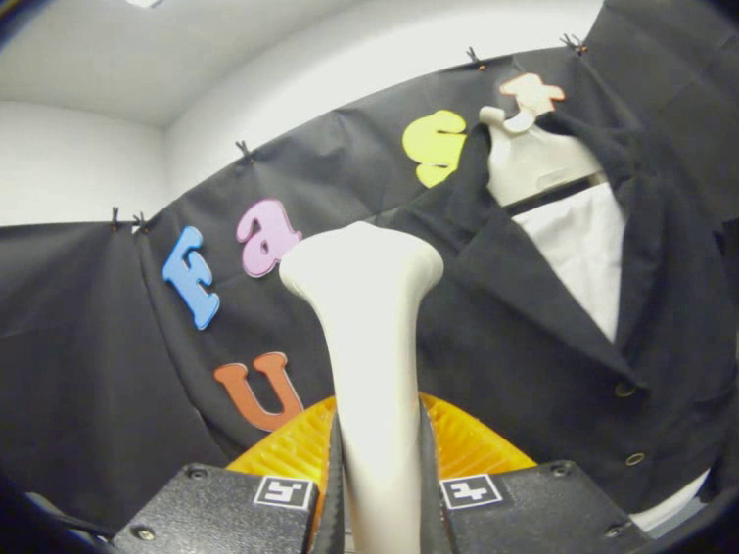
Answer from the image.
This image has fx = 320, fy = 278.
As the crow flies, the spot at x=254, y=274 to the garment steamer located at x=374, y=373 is 31.1 inches.
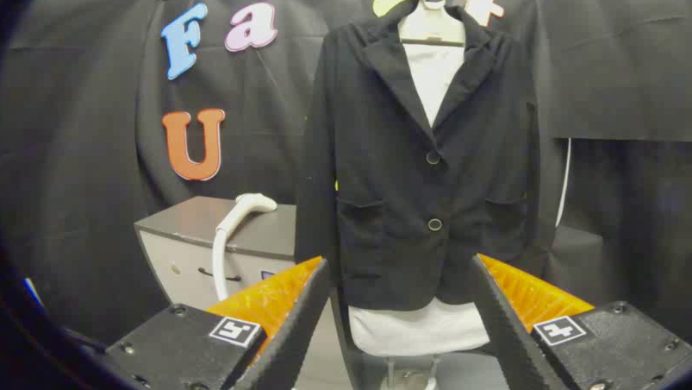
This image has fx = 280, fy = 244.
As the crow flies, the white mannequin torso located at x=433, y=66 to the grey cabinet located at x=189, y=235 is 25.5 inches.
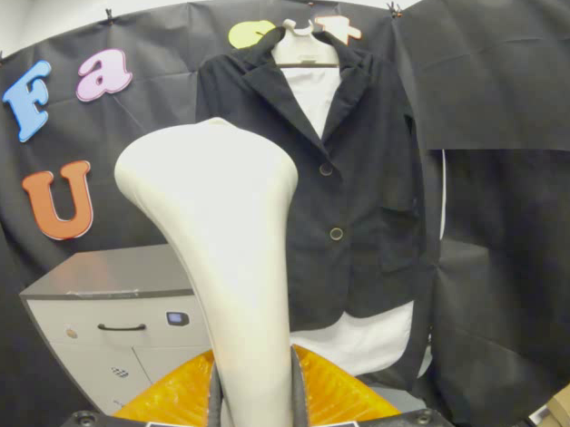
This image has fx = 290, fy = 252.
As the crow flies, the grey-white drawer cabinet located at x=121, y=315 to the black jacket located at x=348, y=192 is 20.3 inches.
